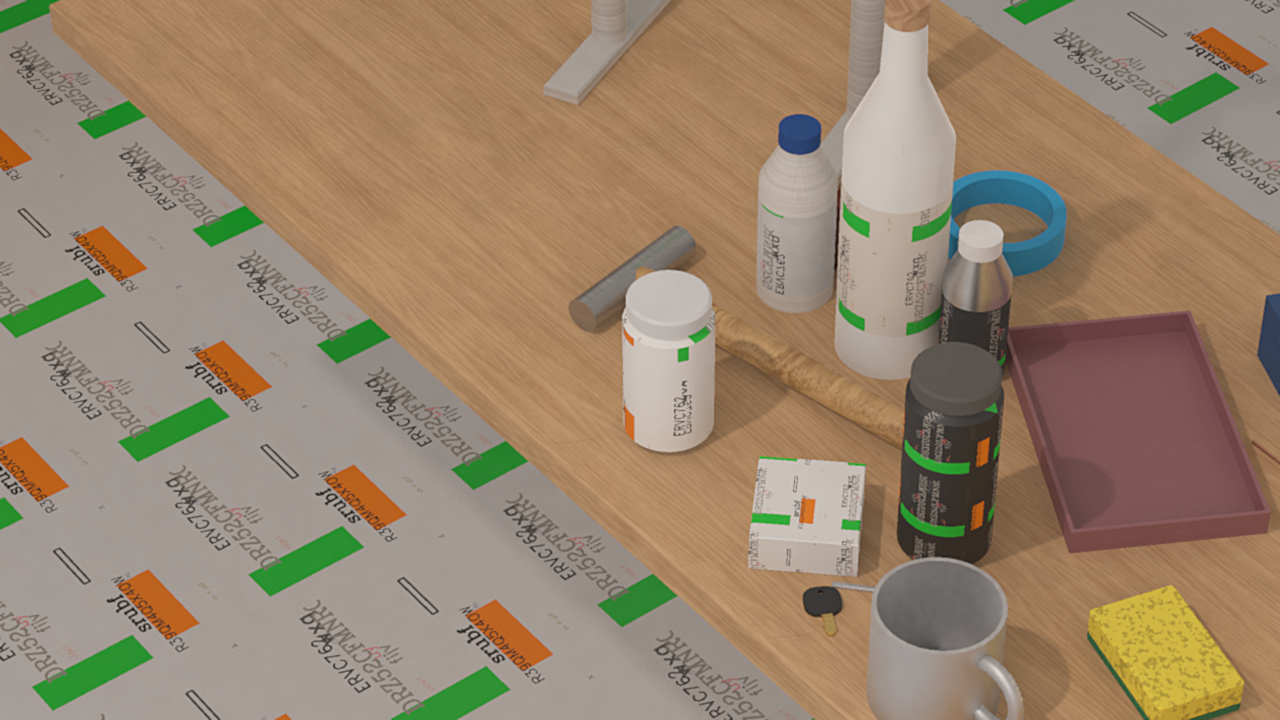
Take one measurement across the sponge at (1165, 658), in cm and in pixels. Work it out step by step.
Real size: about 6.7 cm
Opposite edges: (1123, 688), (1206, 630)
Size in the image = sqrt((1206 - 1123)^2 + (688 - 630)^2) = 101 px
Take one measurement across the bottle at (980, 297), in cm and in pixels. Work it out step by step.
Real size: about 4.7 cm
Opposite edges: (942, 295), (1010, 300)
Size in the image = sqrt((1010 - 942)^2 + (300 - 295)^2) = 68 px
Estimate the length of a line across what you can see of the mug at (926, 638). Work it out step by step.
Real size: about 8.3 cm
Opposite edges: (870, 638), (1004, 638)
Size in the image = 1004 - 870 = 134 px
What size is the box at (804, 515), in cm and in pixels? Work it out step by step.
Real size: about 7.3 cm
Opposite edges: (752, 511), (861, 520)
Size in the image = sqrt((861 - 752)^2 + (520 - 511)^2) = 109 px
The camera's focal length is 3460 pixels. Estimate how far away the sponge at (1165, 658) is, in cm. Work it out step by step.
Depth = focal length * real size / size in the image = 3460 * 6.7 / 101 = 229.5 cm
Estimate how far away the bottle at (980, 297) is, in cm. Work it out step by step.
Depth = focal length * real size / size in the image = 3460 * 4.7 / 68 = 239.1 cm
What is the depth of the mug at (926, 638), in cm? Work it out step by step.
Depth = focal length * real size / size in the image = 3460 * 8.3 / 134 = 214.3 cm
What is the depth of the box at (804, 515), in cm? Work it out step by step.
Depth = focal length * real size / size in the image = 3460 * 7.3 / 109 = 231.7 cm
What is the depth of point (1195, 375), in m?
2.434
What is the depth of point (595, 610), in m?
3.433
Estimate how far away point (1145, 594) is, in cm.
223.9
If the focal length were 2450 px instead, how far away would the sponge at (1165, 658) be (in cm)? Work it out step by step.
Depth = focal length * real size / size in the image = 2450 * 6.7 / 101 = 162.5 cm
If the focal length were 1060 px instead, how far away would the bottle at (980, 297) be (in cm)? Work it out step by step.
Depth = focal length * real size / size in the image = 1060 * 4.7 / 68 = 73.3 cm
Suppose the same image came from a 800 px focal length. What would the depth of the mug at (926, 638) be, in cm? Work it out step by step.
Depth = focal length * real size / size in the image = 800 * 8.3 / 134 = 49.6 cm
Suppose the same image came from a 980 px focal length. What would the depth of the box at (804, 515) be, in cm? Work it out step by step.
Depth = focal length * real size / size in the image = 980 * 7.3 / 109 = 65.6 cm
